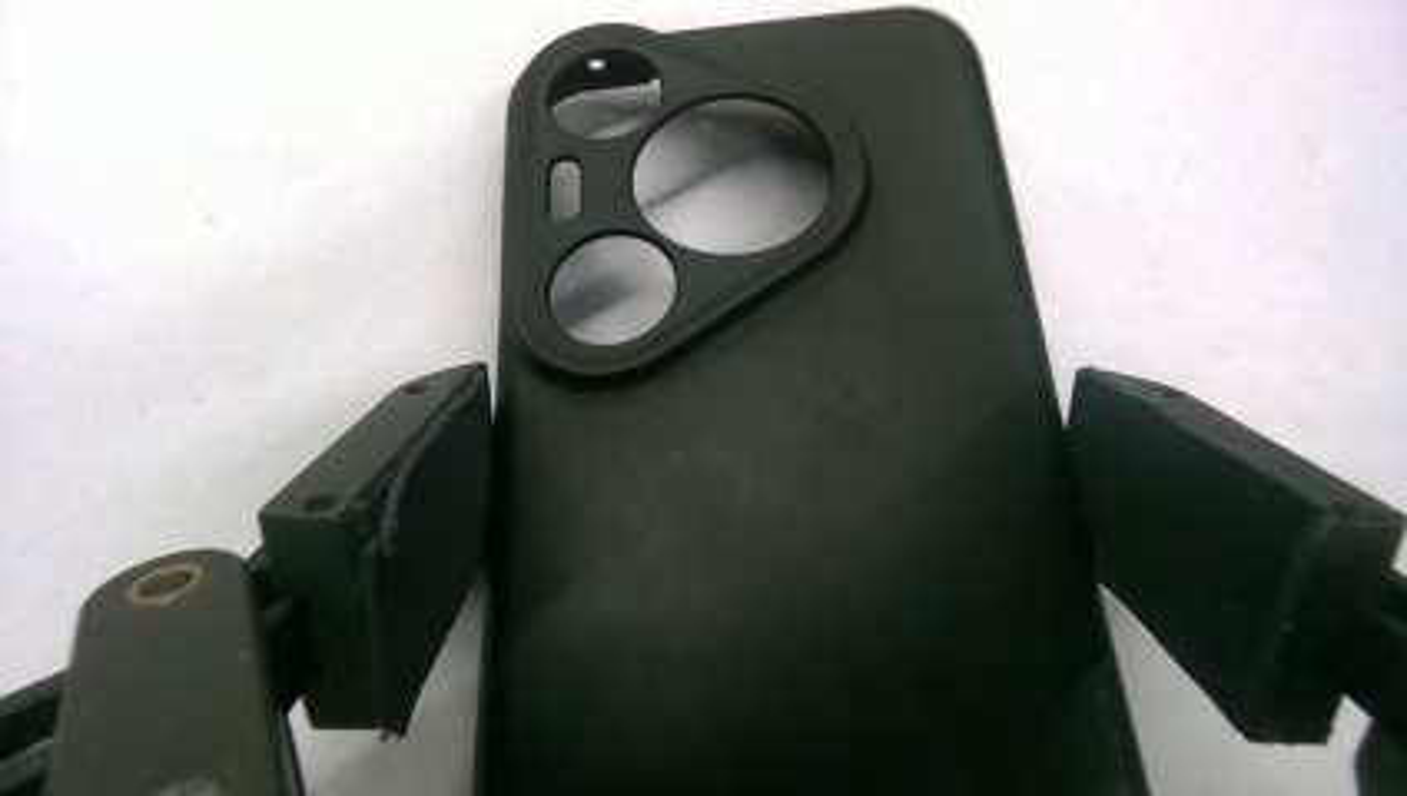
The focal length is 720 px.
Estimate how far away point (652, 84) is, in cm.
11.4
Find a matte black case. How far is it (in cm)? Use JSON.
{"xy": [798, 618], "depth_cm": 8.2}
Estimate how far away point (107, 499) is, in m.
0.101
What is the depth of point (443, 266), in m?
0.116
